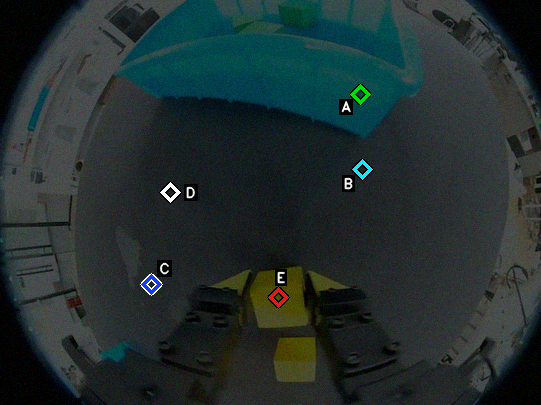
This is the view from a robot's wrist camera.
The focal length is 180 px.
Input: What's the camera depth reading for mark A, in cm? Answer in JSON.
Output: {"answer_cm": 7}
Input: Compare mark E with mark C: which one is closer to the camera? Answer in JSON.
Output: {"answer": "mark E"}
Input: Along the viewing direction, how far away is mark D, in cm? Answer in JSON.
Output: {"answer_cm": 13}
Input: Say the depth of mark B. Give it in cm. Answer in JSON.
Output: {"answer_cm": 11}
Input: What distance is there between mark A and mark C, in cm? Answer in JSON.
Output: {"answer_cm": 23}
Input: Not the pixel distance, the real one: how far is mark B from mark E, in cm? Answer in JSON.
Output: {"answer_cm": 10}
